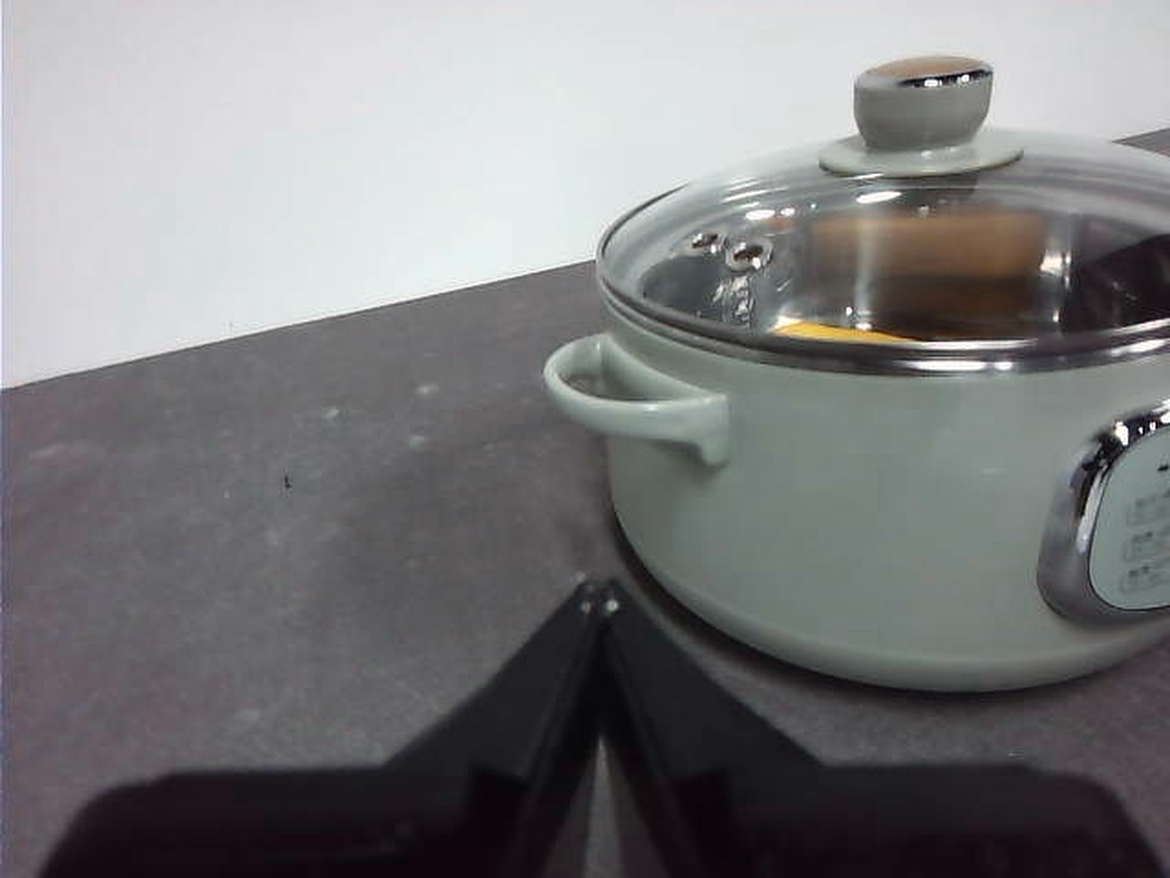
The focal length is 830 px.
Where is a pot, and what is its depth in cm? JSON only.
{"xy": [871, 383], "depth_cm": 22.6}
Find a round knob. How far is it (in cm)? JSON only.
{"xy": [916, 101], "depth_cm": 28.0}
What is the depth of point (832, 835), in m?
0.052
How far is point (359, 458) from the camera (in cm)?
49.3
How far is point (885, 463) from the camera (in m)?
0.234
